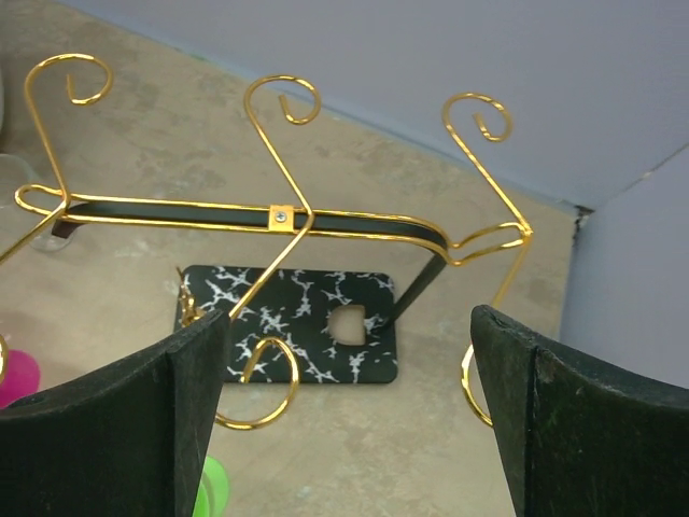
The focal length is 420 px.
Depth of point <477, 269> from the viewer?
~59.7 centimetres
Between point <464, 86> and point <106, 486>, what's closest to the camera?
point <106, 486>
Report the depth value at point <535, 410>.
~9.6 centimetres
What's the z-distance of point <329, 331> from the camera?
~51.5 centimetres
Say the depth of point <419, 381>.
~52.5 centimetres
